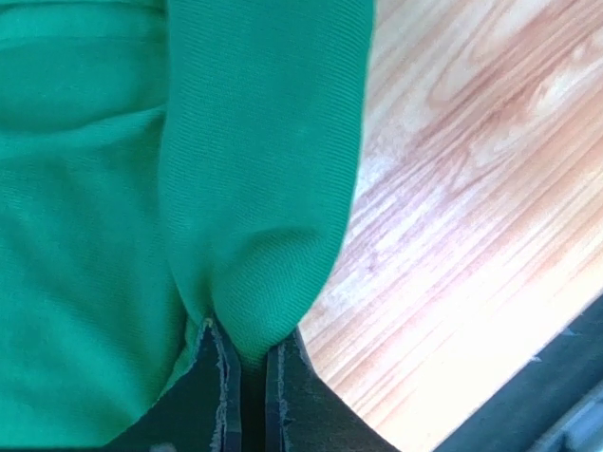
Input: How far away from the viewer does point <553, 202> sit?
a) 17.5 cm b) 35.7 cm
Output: a) 17.5 cm
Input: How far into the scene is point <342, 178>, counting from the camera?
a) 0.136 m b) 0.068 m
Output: a) 0.136 m
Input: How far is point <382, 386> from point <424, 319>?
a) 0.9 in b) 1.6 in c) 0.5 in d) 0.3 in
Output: a) 0.9 in
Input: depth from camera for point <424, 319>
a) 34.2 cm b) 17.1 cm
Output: b) 17.1 cm
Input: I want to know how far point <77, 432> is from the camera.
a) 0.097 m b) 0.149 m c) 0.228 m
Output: b) 0.149 m
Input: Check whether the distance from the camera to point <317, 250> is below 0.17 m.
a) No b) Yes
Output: b) Yes
